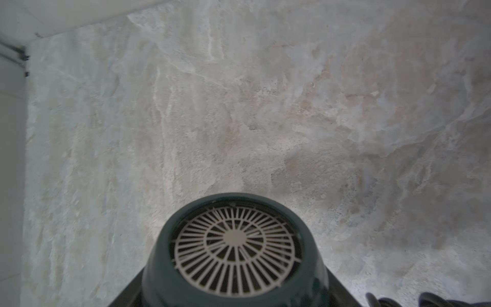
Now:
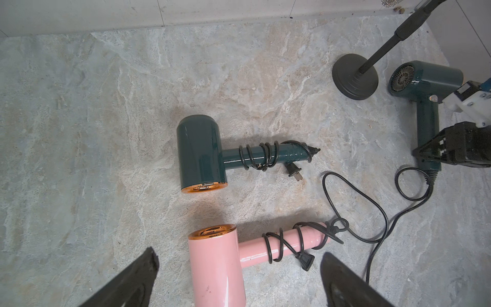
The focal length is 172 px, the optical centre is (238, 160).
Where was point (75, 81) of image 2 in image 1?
[110, 89]
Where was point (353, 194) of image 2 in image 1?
out of view
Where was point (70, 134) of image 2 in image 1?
[102, 162]
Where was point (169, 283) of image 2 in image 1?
out of view
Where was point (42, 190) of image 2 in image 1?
[77, 228]
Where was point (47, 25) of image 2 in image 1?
[85, 13]
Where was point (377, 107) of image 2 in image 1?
out of view
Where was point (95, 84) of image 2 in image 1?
[130, 92]
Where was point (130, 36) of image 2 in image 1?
[172, 13]
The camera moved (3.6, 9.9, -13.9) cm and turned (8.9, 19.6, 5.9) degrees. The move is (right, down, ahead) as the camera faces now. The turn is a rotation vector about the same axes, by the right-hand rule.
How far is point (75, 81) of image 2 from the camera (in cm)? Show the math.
Match in image 1: (110, 89)
Lens distortion: small
Corrected for the turn = (110, 89) rotated by (-8.9, -19.6, -5.9) degrees = (-15, 117)
Parallax in x = -15 - 75 = -90 px
Pixels from centre = -15 - 238 = -253 px
Depth = (focal length * move right - pixels from centre * move ahead) / parallax = (172 * 3.6 - (-253) * (-13.9)) / (-90) = (619.2 - 3516.7) / (-90) = -2897.5 / (-90) = 32.2 cm
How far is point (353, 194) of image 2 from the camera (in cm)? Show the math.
Match in image 1: out of view, so can't triangulate
Depth ~ 35.1 cm
